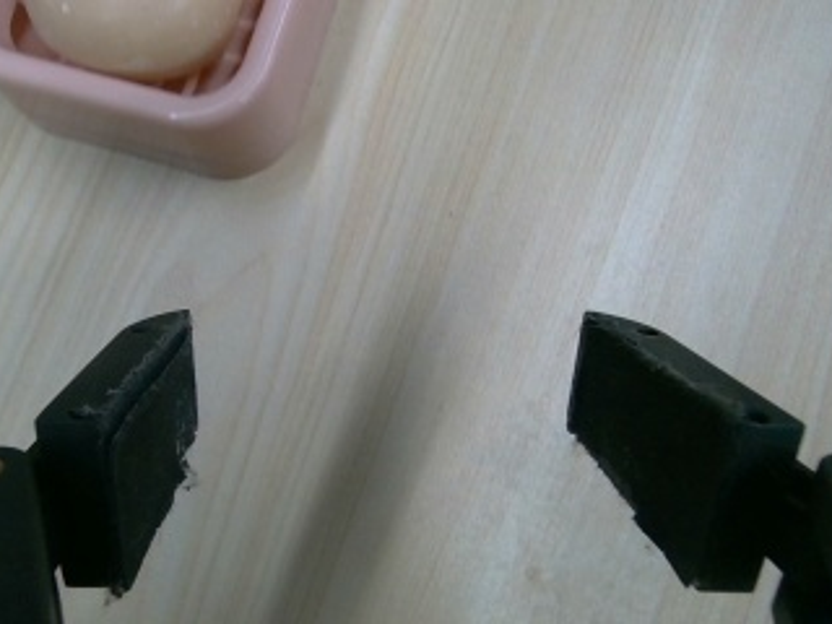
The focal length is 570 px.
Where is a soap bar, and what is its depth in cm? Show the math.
Position in the image: (141, 40)
Opposite edges: (45, 40), (227, 40)
Size in pixels = 227 - 45 = 182 px
Real size ≈ 4.2 cm
Depth = focal length · real size / size in pixels = 570 · 4.2 / 182 = 13.2 cm
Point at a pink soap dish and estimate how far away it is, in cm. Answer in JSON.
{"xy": [206, 123], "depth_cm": 12.9}
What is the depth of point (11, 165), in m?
0.164
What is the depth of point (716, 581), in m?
0.071
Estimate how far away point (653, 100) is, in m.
0.158
